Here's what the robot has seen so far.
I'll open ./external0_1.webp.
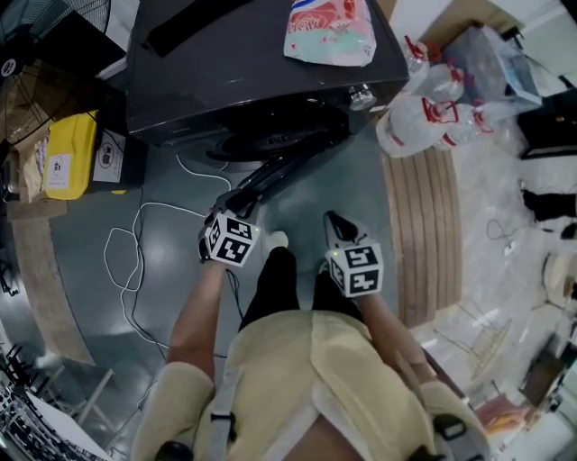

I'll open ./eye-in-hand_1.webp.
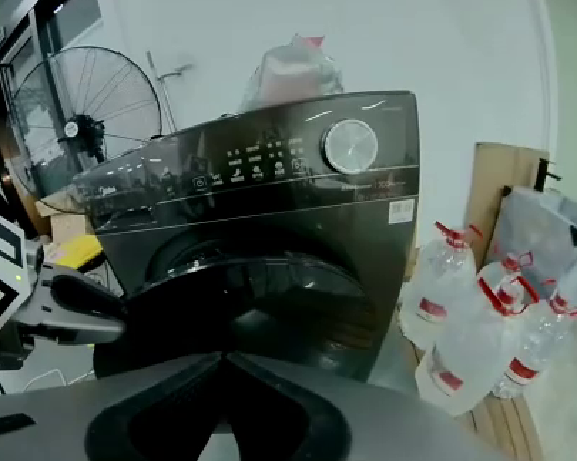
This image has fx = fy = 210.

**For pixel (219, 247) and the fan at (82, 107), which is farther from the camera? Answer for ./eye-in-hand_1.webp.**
The fan at (82, 107)

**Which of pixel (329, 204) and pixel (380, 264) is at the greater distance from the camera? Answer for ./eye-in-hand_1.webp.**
Pixel (380, 264)

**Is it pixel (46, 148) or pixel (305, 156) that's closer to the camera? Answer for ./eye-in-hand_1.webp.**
Pixel (305, 156)

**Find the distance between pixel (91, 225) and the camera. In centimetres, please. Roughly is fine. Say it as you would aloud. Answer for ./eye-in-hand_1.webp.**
Thirty-three centimetres

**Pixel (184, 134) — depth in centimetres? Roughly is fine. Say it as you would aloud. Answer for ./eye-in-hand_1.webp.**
Twenty-six centimetres

